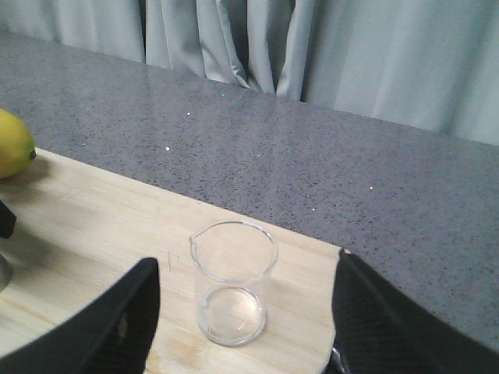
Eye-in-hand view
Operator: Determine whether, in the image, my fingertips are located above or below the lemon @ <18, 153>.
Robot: below
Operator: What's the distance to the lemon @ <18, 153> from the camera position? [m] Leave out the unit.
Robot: 0.33
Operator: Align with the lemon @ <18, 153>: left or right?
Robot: left
